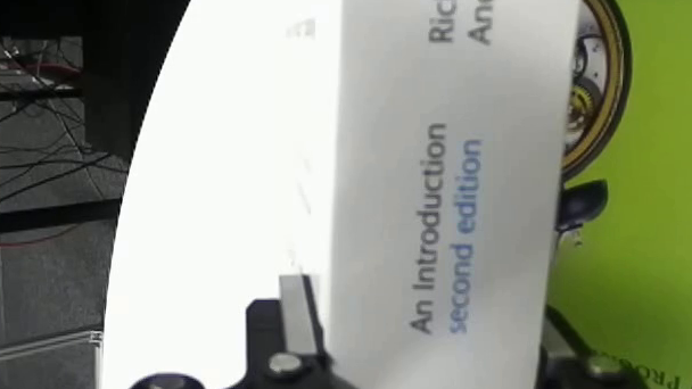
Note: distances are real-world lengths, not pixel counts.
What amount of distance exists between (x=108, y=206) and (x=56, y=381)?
2092 millimetres

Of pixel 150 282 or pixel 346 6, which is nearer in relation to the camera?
pixel 346 6

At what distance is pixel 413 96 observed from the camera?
0.122 metres

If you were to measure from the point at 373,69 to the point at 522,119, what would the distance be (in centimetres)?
2.4

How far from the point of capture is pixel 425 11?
0.392ft

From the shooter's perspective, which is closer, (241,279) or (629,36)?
(629,36)

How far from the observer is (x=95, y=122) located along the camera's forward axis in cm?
133.6

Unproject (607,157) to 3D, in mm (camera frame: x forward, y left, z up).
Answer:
(224, -70, 10)

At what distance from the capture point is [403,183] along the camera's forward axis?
124 mm

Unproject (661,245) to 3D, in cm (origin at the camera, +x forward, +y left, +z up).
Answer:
(21.5, -8.1, -1.4)

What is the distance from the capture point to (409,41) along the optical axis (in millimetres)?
120

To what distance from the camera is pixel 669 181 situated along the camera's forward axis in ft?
0.696

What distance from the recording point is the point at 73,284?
279.1 cm

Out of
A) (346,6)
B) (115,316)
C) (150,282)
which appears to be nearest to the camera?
(346,6)

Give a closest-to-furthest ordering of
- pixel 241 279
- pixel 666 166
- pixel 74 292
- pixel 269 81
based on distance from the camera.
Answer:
pixel 666 166 → pixel 269 81 → pixel 241 279 → pixel 74 292

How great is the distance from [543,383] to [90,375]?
9.227 feet

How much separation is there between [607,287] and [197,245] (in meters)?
0.332

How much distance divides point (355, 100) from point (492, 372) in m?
0.051

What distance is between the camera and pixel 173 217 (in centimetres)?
53.2

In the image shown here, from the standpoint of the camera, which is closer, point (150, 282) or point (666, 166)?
point (666, 166)

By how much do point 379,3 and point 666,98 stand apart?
0.394 ft

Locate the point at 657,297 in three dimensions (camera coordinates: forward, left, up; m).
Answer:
(0.217, -0.081, -0.028)

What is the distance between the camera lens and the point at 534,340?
0.132 m
